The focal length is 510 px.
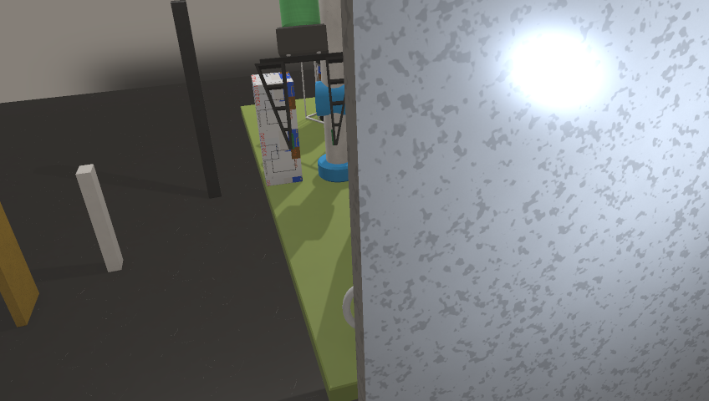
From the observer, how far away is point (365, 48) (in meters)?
0.226

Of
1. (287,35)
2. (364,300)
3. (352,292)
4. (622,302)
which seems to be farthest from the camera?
(352,292)

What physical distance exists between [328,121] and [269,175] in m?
0.164

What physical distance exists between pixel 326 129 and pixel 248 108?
55.1 centimetres

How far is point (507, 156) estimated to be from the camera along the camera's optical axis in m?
0.276

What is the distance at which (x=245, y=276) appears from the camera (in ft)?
7.411

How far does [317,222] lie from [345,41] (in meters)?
0.698

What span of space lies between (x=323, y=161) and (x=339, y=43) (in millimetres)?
242

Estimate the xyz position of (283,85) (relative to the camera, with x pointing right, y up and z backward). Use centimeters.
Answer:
(-8.0, 13.0, -57.6)

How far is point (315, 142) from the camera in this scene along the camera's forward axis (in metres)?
1.252

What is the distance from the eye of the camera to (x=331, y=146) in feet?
3.405

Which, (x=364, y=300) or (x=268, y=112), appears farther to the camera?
(x=268, y=112)

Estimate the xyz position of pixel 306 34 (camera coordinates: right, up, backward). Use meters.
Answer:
(-0.053, 0.184, -0.563)

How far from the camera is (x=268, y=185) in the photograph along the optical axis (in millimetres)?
1053

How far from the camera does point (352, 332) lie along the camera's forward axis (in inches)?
26.51

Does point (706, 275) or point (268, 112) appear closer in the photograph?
point (706, 275)

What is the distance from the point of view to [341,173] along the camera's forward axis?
1044mm

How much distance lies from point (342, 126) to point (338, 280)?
36.4 centimetres

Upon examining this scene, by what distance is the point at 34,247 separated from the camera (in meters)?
2.518

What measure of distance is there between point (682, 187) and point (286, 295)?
1.917 meters

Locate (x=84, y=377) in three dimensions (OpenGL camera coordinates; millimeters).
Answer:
(-947, -619, -1782)

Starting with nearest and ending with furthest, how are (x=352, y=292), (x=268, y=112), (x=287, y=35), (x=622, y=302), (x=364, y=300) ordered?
(x=364, y=300)
(x=622, y=302)
(x=287, y=35)
(x=352, y=292)
(x=268, y=112)
